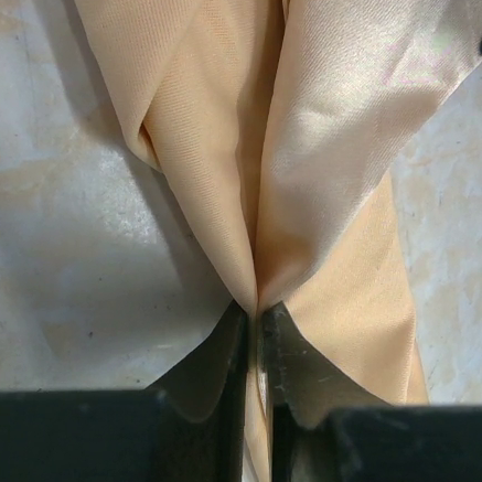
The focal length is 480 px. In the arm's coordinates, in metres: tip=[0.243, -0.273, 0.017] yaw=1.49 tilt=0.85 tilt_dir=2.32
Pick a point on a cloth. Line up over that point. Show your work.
Cloth: at (278, 82)
Spot straight below the gripper: (243, 303)
Gap right in the image ≈ 0.001 m
Gap up in the image ≈ 0.067 m
Image right, in the arm's axes = (cos(yaw), sin(yaw)) = (cos(1.49), sin(1.49)) = (0.081, 0.997)
Image up, in the arm's axes = (-sin(yaw), cos(yaw)) = (-0.997, 0.081)
Move = gap right · image right + gap up · image up = 0.001 · (0.081, 0.997) + 0.067 · (-0.997, 0.081) = (-0.067, 0.006) m
Goal = tip + move = (0.243, -0.273) + (-0.067, 0.006) = (0.176, -0.267) m
Distance to move = √((-0.067)² + 0.006²) = 0.067 m
Lined up already (within 0.02 m)? 0.067 ≥ 0.02, so no
